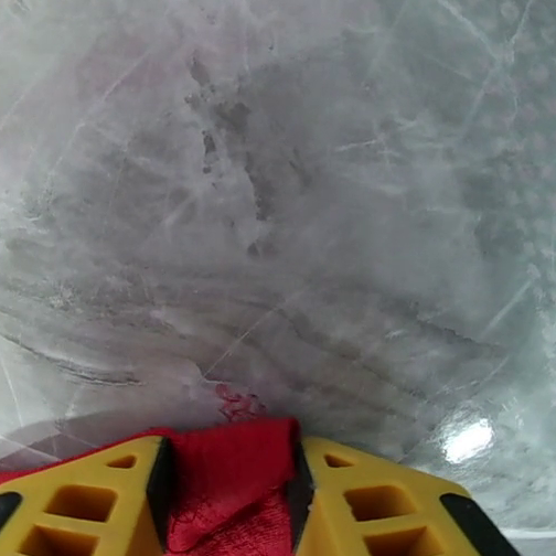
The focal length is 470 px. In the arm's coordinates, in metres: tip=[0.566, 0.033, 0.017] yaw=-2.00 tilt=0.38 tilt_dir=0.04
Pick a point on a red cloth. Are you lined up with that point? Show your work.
Red cloth: pixel (235, 468)
Where the gripper would land: (239, 454)
Error right in the image ≈ -0.001 m
Error up in the image ≈ -0.003 m
Image right, in the arm's axes = (cos(yaw), sin(yaw)) = (cos(-2.00), sin(-2.00)) = (-0.416, -0.909)
Image up, in the arm's axes = (-sin(yaw), cos(yaw)) = (0.909, -0.416)
Move = error right × image right + error up × image up = -0.001 × (-0.416, -0.909) + (-0.003) × (0.909, -0.416) = (-0.002, 0.002) m
Target = tip + move = (0.566, 0.033) + (-0.002, 0.002) = (0.564, 0.035) m
Length of the move = √((-0.002)² + 0.002²) = 0.003 m
Lined up (within 0.02 m)? 0.003 < 0.02, so yes
